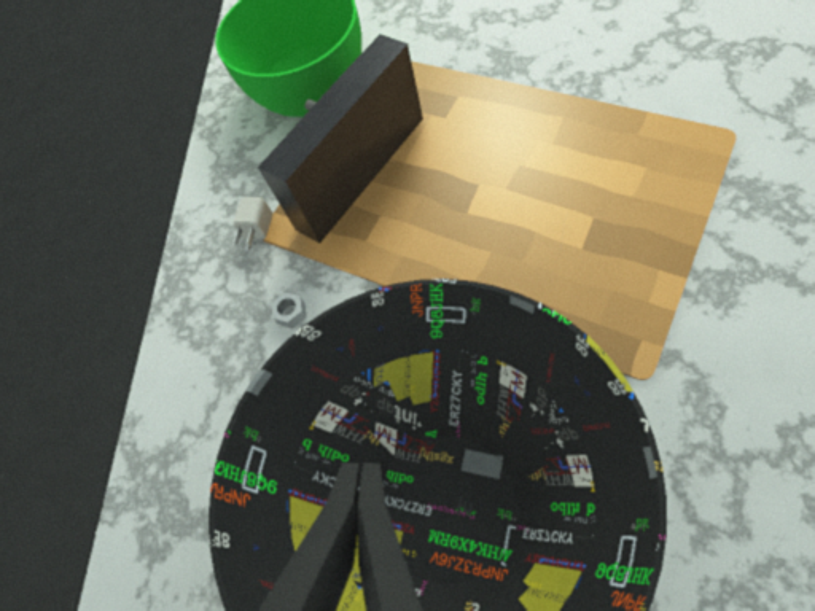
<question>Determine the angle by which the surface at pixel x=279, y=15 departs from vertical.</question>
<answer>11°</answer>
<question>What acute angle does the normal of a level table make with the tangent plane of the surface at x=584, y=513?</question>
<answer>37°</answer>
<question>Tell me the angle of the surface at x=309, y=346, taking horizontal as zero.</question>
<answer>66°</answer>
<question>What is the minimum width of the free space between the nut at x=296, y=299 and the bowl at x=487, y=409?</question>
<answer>10 centimetres</answer>
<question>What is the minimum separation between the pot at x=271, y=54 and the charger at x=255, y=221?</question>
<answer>11 centimetres</answer>
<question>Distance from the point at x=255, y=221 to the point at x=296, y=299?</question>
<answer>9 centimetres</answer>
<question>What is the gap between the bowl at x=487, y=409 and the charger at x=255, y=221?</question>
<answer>17 centimetres</answer>
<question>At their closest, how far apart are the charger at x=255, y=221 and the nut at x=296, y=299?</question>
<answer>6 centimetres</answer>
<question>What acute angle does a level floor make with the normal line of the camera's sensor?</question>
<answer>61°</answer>
